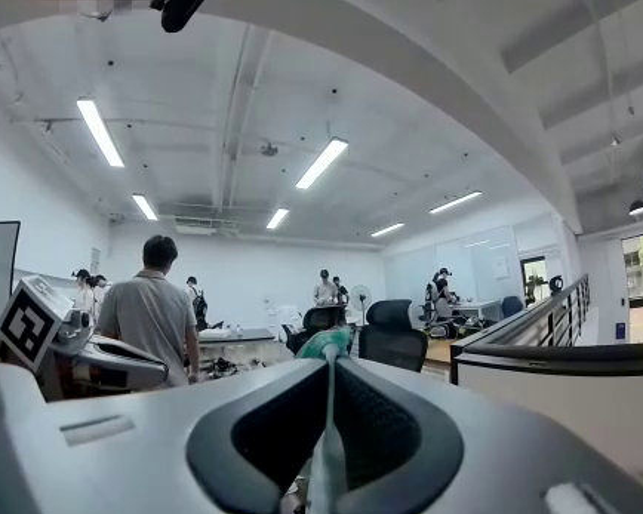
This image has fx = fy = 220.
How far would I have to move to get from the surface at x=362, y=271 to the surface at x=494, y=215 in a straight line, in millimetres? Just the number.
3948
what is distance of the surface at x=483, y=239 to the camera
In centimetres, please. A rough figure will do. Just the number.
460
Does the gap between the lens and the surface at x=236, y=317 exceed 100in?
Yes
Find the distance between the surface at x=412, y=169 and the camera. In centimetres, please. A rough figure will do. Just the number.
442
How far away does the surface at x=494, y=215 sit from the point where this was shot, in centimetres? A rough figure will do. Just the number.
438
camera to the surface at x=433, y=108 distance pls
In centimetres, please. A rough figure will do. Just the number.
275
